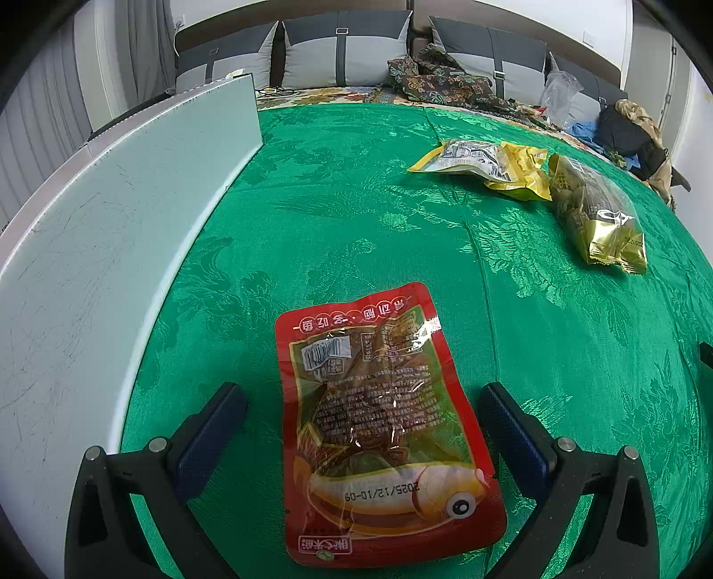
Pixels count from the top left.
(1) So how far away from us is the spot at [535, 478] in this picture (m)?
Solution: In this image, the depth of the spot at [535, 478] is roughly 0.055 m.
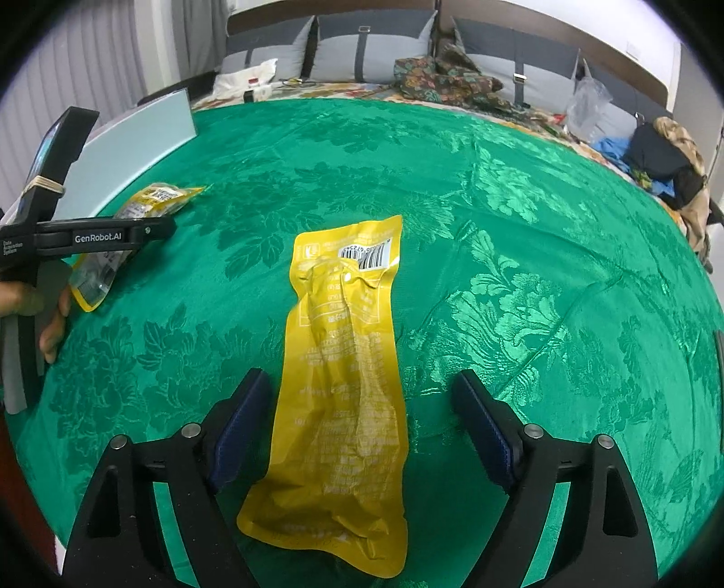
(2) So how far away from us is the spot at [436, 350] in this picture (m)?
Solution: In this image, the depth of the spot at [436, 350] is roughly 0.127 m.
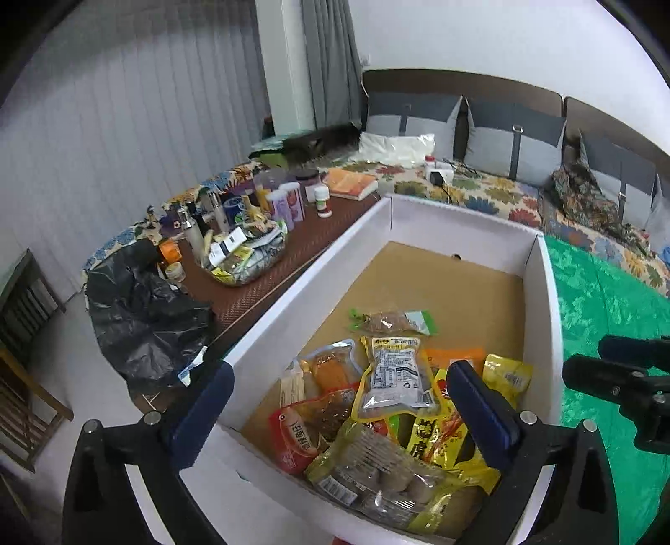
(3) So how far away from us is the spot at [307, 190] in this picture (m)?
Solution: In this image, the depth of the spot at [307, 190] is roughly 0.797 m.
